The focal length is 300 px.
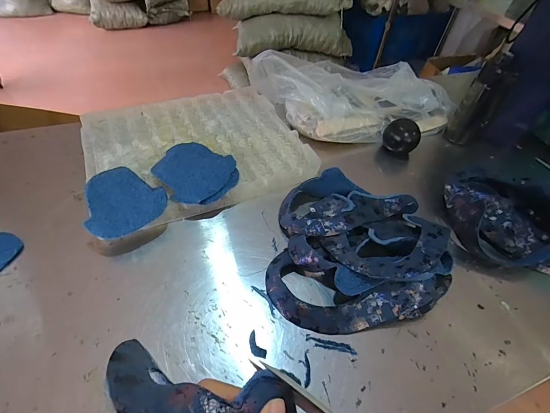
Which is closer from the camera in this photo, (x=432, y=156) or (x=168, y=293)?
(x=168, y=293)

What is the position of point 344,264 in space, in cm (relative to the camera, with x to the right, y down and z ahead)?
(10.4, 8.7, 44.6)

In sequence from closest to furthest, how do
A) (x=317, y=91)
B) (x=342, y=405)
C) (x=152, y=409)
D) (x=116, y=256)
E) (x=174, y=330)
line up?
(x=152, y=409) < (x=342, y=405) < (x=174, y=330) < (x=116, y=256) < (x=317, y=91)

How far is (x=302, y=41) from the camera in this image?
2.467 metres

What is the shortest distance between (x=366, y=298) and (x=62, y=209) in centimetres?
55.4

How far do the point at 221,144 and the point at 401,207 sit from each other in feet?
1.316

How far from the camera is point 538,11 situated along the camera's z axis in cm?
75.4

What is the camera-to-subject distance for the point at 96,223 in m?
0.475

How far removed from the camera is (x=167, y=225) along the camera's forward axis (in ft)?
1.754

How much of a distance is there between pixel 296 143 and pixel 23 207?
0.555m

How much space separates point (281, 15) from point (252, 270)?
2.523 m

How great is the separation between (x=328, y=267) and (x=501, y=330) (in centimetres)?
27.3

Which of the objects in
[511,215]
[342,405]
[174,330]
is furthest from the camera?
[511,215]

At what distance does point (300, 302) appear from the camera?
433mm

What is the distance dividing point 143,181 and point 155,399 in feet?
1.509

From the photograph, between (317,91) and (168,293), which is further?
(317,91)

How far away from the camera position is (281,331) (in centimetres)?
42.1

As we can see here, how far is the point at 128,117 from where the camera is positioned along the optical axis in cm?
72.3

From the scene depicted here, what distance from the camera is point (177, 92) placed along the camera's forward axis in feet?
8.431

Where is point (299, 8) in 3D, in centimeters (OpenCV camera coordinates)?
(19.4, -157.5, 236.5)

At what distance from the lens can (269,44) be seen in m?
2.385

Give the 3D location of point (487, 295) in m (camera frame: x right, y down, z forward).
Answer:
(0.346, 0.145, 0.484)

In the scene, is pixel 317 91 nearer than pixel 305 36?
Yes
